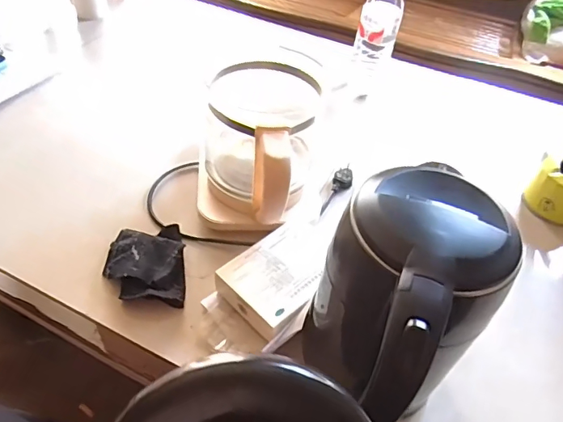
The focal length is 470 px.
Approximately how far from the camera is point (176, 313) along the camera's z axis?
0.557 m

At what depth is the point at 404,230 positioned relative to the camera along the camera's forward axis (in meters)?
0.350

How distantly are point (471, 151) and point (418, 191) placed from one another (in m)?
0.533

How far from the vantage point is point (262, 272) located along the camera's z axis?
0.550m

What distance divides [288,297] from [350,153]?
1.070ft

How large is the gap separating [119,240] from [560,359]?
55.4cm

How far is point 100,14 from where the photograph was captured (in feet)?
3.378

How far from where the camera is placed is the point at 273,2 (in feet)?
5.042

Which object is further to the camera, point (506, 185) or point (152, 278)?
point (506, 185)

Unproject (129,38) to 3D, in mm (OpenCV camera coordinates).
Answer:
(-338, -385, 1028)

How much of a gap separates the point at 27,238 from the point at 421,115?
2.341 feet

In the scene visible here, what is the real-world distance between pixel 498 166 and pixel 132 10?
34.06 inches

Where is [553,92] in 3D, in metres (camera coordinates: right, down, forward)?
(0.624, -0.272, 1.117)

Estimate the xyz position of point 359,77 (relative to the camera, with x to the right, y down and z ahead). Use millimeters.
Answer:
(154, -265, 941)

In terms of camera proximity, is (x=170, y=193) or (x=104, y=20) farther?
(x=104, y=20)

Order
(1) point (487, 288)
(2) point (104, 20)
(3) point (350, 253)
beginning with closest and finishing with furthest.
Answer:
(1) point (487, 288) → (3) point (350, 253) → (2) point (104, 20)

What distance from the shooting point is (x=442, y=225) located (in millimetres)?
356

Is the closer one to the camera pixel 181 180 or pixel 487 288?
pixel 487 288

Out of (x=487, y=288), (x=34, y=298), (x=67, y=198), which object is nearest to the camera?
(x=487, y=288)

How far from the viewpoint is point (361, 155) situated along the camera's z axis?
0.778 metres

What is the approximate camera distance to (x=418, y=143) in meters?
0.867

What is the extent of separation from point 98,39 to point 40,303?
0.590 metres

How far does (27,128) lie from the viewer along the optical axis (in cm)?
74.0
